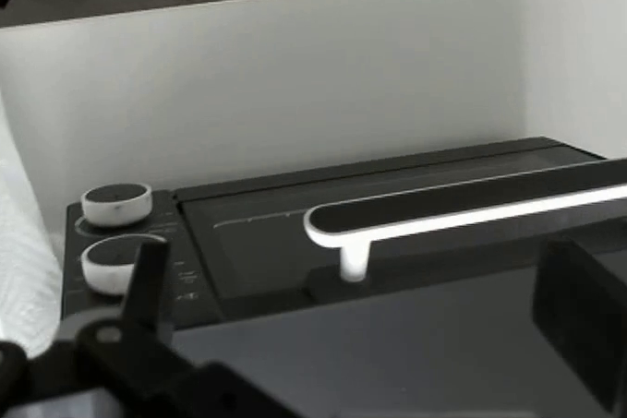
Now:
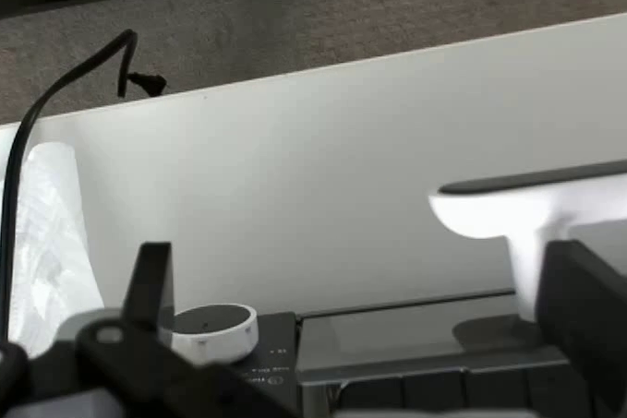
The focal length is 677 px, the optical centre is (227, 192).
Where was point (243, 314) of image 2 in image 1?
[141, 189]
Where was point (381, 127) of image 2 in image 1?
[231, 54]
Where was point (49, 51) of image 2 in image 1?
out of view
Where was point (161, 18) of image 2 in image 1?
out of view
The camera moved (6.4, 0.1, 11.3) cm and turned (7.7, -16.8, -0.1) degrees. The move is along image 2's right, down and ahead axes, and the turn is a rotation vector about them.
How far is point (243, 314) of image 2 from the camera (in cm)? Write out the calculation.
In image 1: (141, 189)
Lens distortion: small
Without the rotation = (141, 189) rotated by (-7.7, 16.8, 0.1) degrees = (341, 281)
Parallax in x = 341 - 243 = 98 px
Pixels from centre = 341 - 227 = 114 px
Depth = (focal length * move right - pixels from centre * move ahead) / parallax = (677 * 6.4 - 114 * 11.3) / 98 = (4332.8 - 1288.2) / 98 = 3044.6 / 98 = 31.1 cm
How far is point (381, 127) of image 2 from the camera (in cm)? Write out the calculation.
In image 1: (231, 54)
Lens distortion: small
Without the rotation = (231, 54) rotated by (-7.7, 16.8, 0.1) degrees = (434, 143)
Parallax in x = 434 - 381 = 53 px
Pixels from centre = 434 - 227 = 207 px
Depth = (focal length * move right - pixels from centre * move ahead) / parallax = (677 * 6.4 - 207 * 11.3) / 53 = (4332.8 - 2339.1) / 53 = 1993.7 / 53 = 37.6 cm
